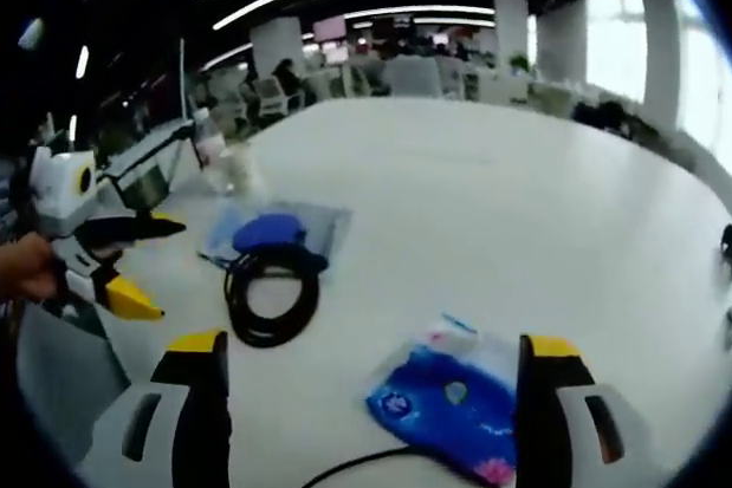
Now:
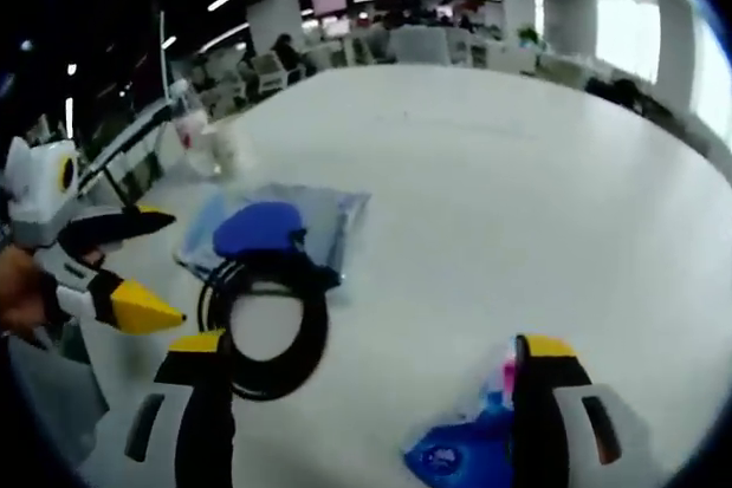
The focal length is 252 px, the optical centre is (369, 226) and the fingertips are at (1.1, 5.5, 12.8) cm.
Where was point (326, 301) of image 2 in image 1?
[318, 281]
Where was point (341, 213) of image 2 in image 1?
[331, 223]
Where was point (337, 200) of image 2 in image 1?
[328, 215]
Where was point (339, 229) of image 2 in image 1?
[330, 234]
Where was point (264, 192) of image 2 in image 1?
[272, 206]
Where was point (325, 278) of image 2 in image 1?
[319, 264]
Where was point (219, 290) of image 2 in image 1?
[238, 274]
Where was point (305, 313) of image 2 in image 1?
[303, 288]
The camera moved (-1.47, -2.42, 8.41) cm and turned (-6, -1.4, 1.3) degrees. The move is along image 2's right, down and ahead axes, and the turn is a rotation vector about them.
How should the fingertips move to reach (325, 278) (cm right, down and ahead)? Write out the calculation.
Match in image 1: (319, 264)
Lens distortion: small
With the camera's turn undone = (319, 264) rotated by (6, 1.4, -1.3) degrees = (326, 238)
Parallax in y = 238 - 278 = -40 px
Pixels from centre = 238 - 226 = 12 px
Depth = (focal length × move down - pixels from centre × move ahead) / parallax = (252 × (-2.42) - 12 × 8.41) / (-40) = (-609.84 - 100.92) / (-40) = -710.76 / (-40) = 17.8 cm
Right of the camera ≈ -3.2 cm
Down from the camera ≈ 3.8 cm
Offset = (right, down, depth) - fingertips = (-3.2, 3.8, 17.8) - (1.1, 5.5, 12.8) = (-4.3, -1.7, 5.0) cm
Between the fingers? no
